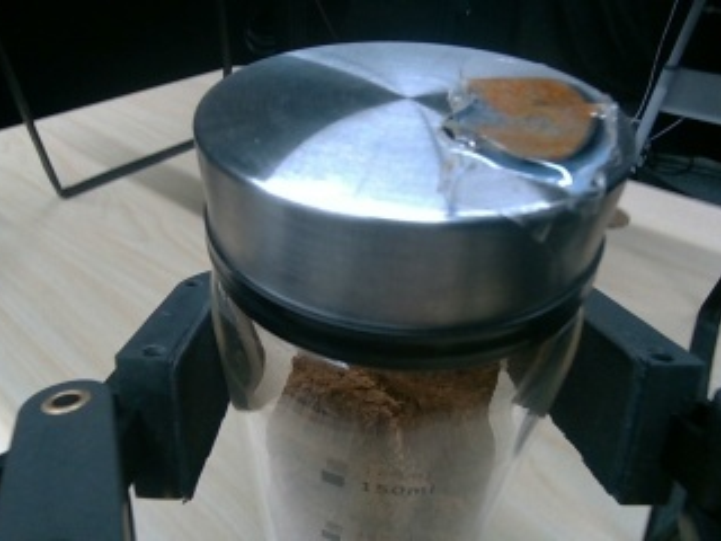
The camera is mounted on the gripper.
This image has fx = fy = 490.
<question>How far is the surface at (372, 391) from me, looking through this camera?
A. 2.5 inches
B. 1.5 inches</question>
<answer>A.</answer>
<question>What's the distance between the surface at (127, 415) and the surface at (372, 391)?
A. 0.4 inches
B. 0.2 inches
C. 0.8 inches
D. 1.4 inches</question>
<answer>D.</answer>
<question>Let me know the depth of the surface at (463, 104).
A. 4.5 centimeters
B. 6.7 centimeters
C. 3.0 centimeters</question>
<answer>B.</answer>
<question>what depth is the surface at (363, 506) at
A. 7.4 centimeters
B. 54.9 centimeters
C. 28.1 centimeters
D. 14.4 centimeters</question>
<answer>A.</answer>
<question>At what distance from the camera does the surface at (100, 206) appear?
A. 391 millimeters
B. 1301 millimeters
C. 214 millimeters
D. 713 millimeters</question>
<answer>A.</answer>
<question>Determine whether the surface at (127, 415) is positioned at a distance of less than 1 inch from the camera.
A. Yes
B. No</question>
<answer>B.</answer>
